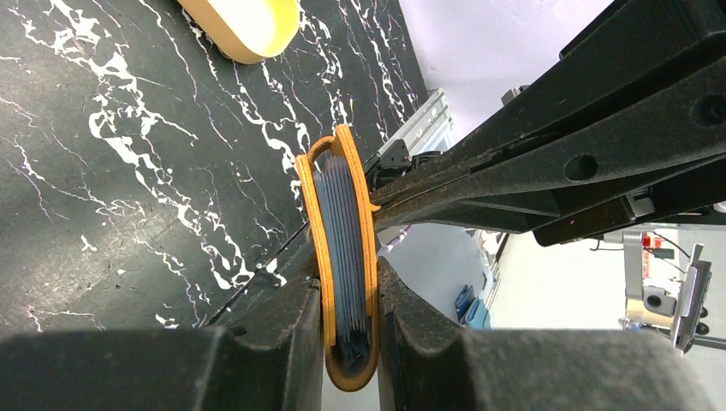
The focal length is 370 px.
I need the depth offset of pixel [475, 255] relative to pixel [323, 205], please. Answer: Close to 80.0 cm.
am i right that pixel [475, 171] is further from camera than pixel [108, 283]
Write 1 for yes and 0 for no. Answer: 0
How far away does pixel [550, 282] sit from the point where this was shot? Answer: I'd say 275.1 cm.
Tell me the distance between the camera and pixel [343, 108]. Answer: Maybe 53.5 cm.
Range to pixel [585, 55]? Answer: Roughly 11.5 cm.
